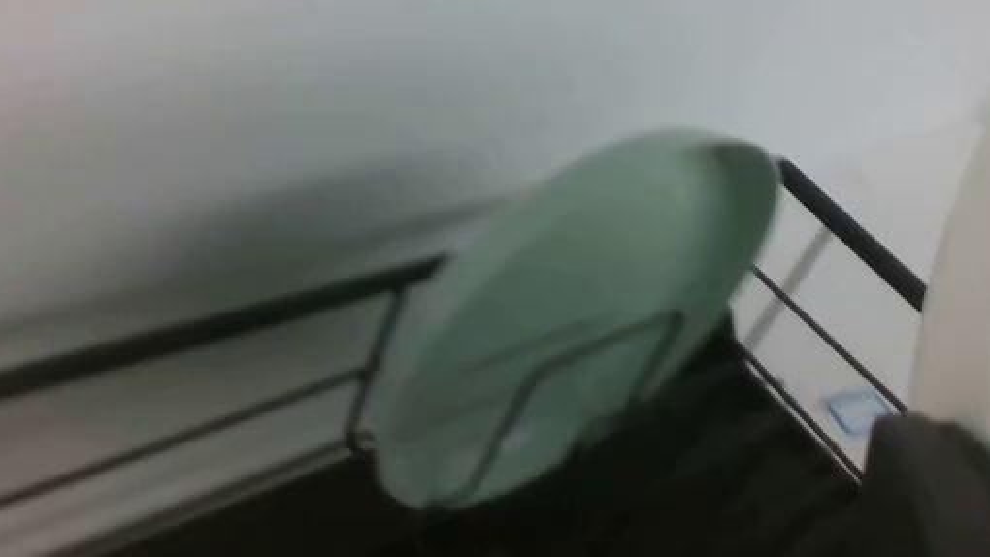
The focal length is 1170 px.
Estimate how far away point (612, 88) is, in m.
0.52
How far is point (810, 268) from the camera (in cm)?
77.0
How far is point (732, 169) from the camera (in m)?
0.46
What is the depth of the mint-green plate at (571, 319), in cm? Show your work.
True span ≈ 18.8 cm
Edges: (374, 456), (769, 155)
Span in the image = √((769 - 374)² + (456 - 155)²) = 497 px
Depth = focal length · true span / span in the image = 1170 · 18.8 / 497 = 44.3 cm
